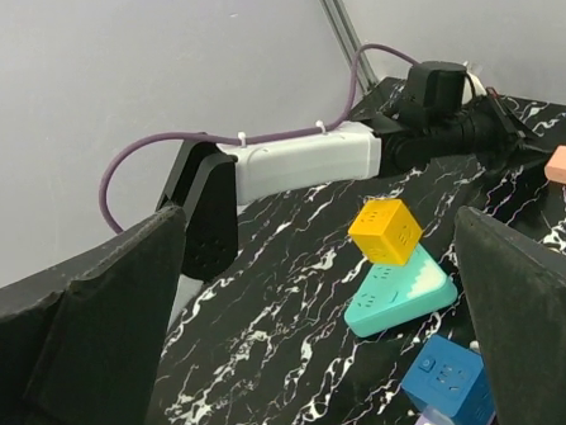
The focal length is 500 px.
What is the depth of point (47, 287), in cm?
8.7
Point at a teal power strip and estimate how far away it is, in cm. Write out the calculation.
Location: (396, 294)
Opposite edges: (345, 314), (442, 271)
Size in the image = √((442 − 345)² + (314 − 271)²) = 106 px
Physical size ≈ 12.9 cm
Distance from the camera = focal length × physical size / size in the image = 500 × 12.9 / 106 = 60.8 cm
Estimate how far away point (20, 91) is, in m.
0.699
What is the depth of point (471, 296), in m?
0.134
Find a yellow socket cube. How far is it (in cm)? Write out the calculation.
Location: (385, 231)
Opposite edges: (359, 213), (413, 249)
Size in the image = √((413 − 359)² + (249 − 213)²) = 65 px
Physical size ≈ 8.0 cm
Distance from the camera = focal length × physical size / size in the image = 500 × 8.0 / 65 = 61.5 cm
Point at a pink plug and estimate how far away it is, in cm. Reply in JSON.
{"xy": [565, 169], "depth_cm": 64.0}
